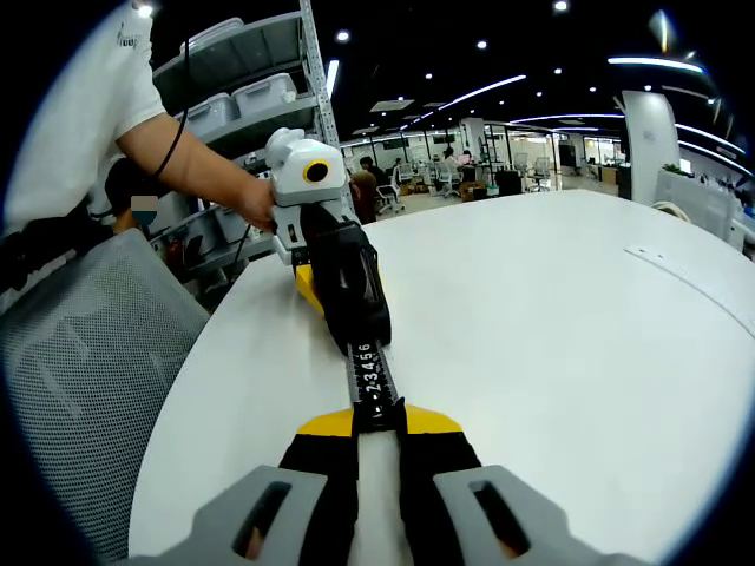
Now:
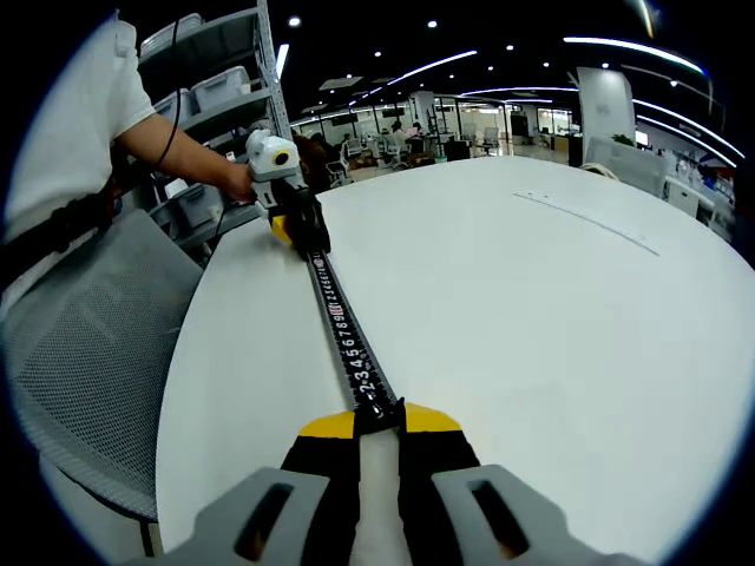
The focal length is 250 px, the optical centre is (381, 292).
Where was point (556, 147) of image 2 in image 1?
[603, 179]
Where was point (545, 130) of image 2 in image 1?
[592, 160]
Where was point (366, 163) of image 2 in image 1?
[417, 189]
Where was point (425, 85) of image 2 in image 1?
[475, 111]
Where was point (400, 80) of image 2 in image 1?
[451, 105]
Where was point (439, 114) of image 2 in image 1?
[490, 142]
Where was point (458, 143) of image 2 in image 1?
[509, 172]
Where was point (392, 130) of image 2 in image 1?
[443, 156]
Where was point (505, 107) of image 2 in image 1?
[553, 136]
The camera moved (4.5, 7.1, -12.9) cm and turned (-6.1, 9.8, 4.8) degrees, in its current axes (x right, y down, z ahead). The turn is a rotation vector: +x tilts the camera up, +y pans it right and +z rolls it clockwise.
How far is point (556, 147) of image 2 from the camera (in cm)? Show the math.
In image 1: (603, 179)
Lens distortion: too large to triangulate
Depth ~ 415.7 cm
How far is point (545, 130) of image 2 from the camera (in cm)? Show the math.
In image 1: (592, 160)
Lens distortion: too large to triangulate
Depth ~ 437.1 cm
